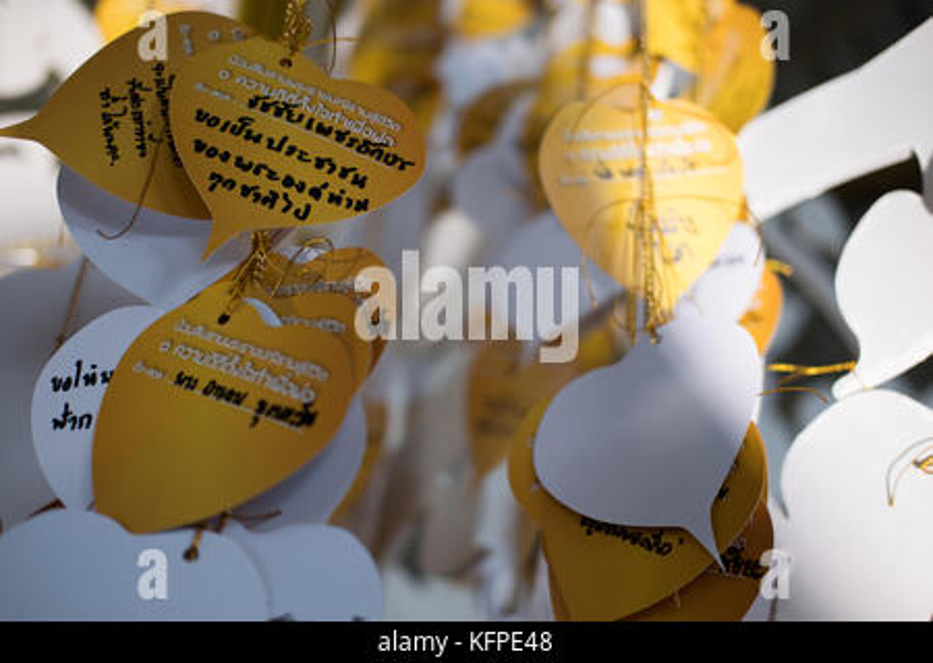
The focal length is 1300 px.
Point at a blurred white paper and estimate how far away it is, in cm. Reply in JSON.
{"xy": [654, 429], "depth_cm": 43.8}
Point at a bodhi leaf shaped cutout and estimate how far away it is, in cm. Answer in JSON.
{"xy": [212, 413], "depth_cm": 41.1}
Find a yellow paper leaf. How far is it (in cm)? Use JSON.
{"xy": [629, 550], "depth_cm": 43.1}
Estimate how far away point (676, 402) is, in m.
0.44
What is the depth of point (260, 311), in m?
0.42
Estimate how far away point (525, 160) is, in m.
0.52
